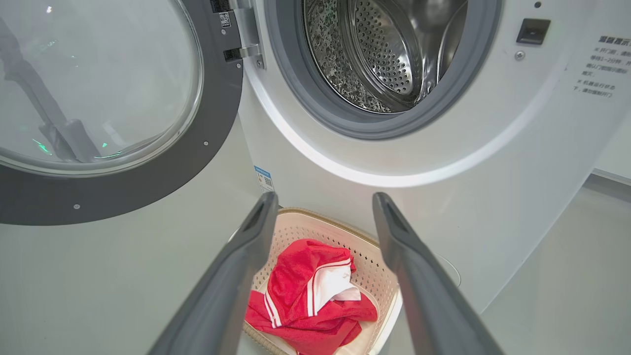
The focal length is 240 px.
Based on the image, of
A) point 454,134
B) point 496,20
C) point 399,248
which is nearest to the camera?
point 399,248

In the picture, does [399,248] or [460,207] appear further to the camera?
[460,207]

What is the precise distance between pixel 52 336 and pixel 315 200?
0.549 meters

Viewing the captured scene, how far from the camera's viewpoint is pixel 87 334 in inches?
16.59

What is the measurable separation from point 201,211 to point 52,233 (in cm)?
41.4

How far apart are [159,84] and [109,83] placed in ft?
0.181

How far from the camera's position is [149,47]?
0.302m

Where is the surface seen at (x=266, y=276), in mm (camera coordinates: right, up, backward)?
(-83, -183, -445)

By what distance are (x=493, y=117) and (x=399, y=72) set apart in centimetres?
43.9

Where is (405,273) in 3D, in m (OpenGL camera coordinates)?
(0.027, -0.028, -0.070)

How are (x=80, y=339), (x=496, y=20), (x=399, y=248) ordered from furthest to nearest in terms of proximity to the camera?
1. (x=80, y=339)
2. (x=496, y=20)
3. (x=399, y=248)

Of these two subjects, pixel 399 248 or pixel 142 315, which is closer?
pixel 399 248

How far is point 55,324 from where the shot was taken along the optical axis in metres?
0.437

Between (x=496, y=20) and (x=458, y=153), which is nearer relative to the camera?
(x=496, y=20)

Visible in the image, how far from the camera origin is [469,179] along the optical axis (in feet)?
0.881

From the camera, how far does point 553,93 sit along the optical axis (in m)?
0.185

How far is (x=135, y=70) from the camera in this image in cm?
30.4

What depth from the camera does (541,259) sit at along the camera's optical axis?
0.460 metres

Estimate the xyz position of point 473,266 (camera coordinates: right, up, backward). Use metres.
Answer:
(0.221, -0.125, -0.331)

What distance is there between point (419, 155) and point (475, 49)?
0.131 metres

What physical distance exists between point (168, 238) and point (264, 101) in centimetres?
42.0

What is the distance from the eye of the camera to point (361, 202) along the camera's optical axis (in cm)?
40.5

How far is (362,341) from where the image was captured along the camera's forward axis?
0.361 metres
